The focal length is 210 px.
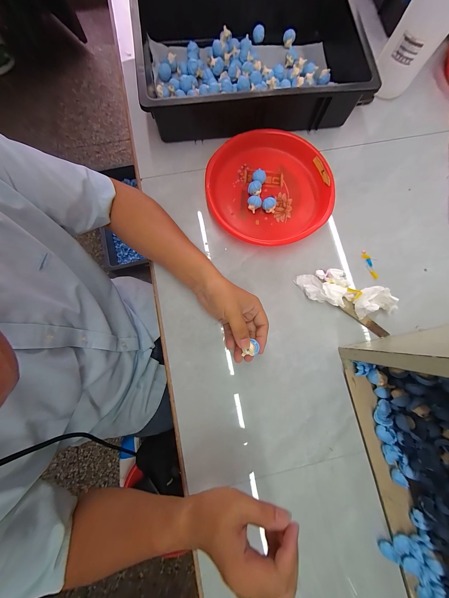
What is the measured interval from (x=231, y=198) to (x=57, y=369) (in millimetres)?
417

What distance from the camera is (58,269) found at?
29.3 centimetres

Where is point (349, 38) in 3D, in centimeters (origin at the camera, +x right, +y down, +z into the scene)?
(29.0, -60.6, 49.3)

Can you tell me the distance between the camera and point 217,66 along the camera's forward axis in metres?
0.450

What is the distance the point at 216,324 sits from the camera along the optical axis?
407mm

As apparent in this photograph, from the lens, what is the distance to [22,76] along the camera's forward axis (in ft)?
4.340

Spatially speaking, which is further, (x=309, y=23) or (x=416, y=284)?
(x=309, y=23)

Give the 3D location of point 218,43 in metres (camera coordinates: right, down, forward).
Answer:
(-0.013, -0.542, 0.449)

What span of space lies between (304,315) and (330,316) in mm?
52

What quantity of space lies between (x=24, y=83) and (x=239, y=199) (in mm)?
1955

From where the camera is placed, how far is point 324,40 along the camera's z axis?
1.683 ft

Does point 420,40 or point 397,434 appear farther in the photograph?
point 420,40

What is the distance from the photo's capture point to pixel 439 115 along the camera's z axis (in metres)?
0.503

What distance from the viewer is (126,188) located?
0.368m

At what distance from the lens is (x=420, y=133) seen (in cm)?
49.3

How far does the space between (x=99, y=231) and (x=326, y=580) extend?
139.6 cm

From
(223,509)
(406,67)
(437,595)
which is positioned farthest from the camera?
(406,67)

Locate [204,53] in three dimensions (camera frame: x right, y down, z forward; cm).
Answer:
(-4.7, -56.3, 48.6)

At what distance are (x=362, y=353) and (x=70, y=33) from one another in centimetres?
230.5

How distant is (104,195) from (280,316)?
0.369 m

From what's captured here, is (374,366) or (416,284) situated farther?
(416,284)

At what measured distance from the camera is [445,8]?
36.3cm

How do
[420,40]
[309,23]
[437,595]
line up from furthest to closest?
1. [309,23]
2. [420,40]
3. [437,595]
